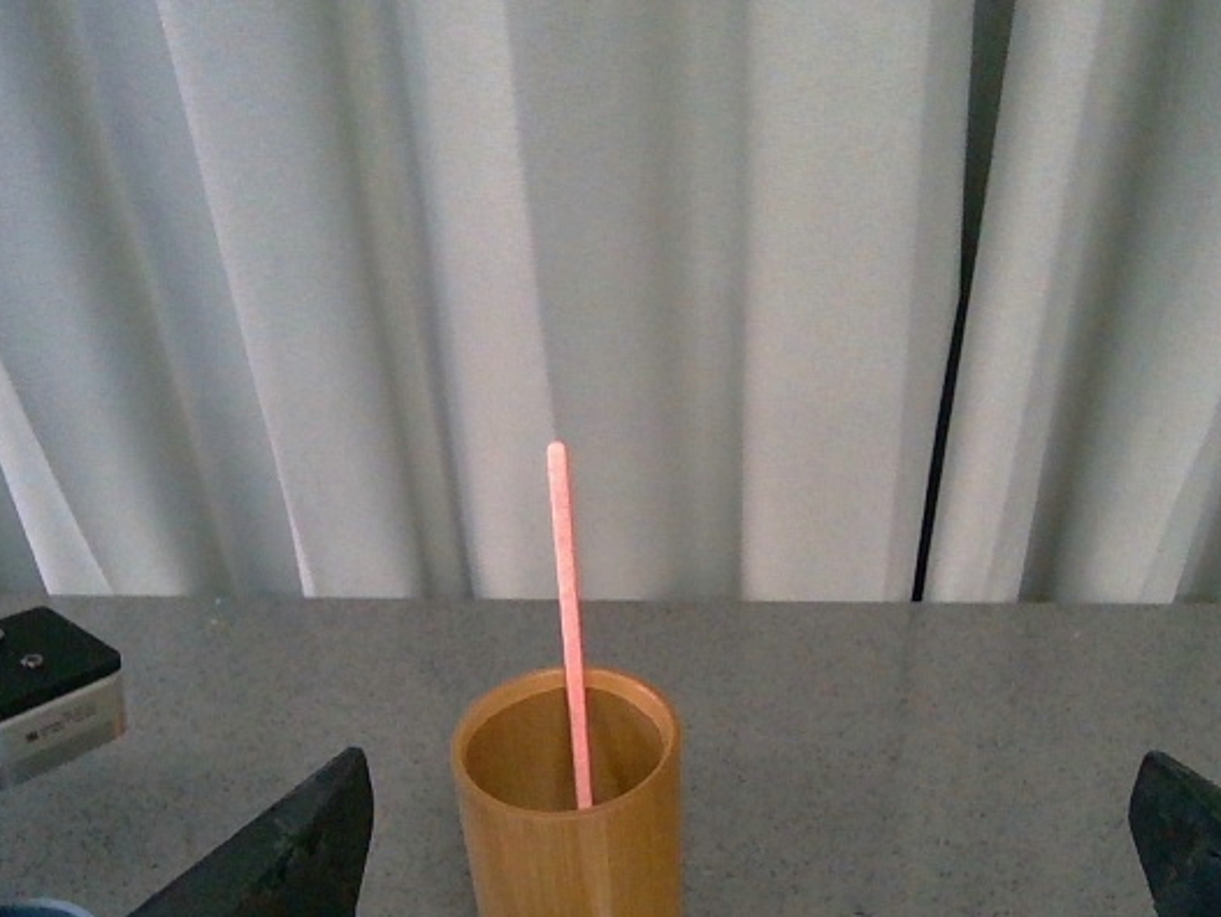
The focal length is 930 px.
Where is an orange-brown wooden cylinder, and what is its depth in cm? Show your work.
Position in the image: (569, 894)
Endpoints: (470, 857), (678, 857)
Span in the image = 678 - 470 = 208 px
True span: about 7.6 cm
Depth = focal length * true span / span in the image = 930 * 7.6 / 208 = 34.0 cm
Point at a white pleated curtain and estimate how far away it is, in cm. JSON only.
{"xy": [730, 279], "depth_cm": 56.8}
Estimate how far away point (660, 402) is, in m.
0.595
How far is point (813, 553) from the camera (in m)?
0.634
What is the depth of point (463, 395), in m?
0.589
